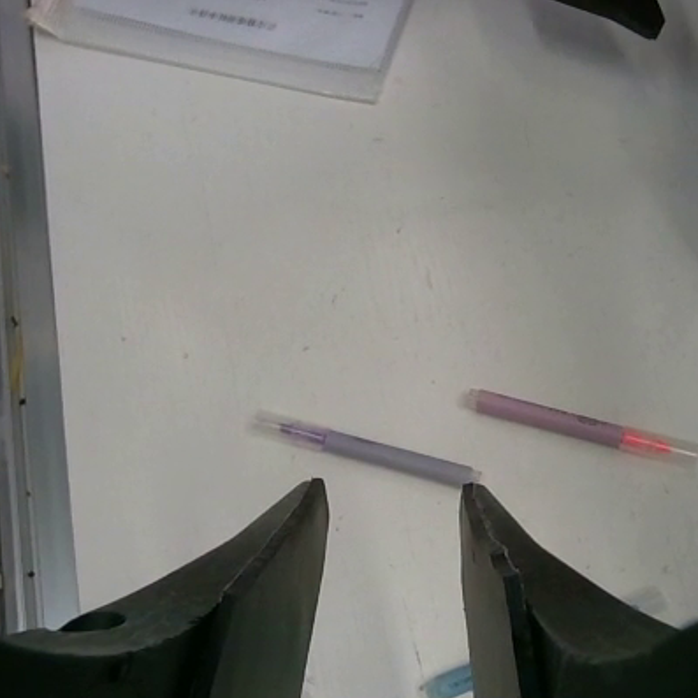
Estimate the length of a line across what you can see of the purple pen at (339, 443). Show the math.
Physical size ≈ 12.0 cm
Edges: (256, 421), (476, 481)
Size in the image = √((476 - 256)² + (481 - 421)²) = 228 px
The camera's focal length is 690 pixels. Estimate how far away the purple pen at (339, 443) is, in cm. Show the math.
Depth = focal length · physical size / size in the image = 690 · 12.0 / 228 = 36.3 cm
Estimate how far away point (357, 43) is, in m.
0.445
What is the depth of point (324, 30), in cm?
44.9
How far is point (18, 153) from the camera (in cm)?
43.2
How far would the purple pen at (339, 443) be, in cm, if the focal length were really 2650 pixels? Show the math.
Depth = focal length · physical size / size in the image = 2650 · 12.0 / 228 = 139.5 cm
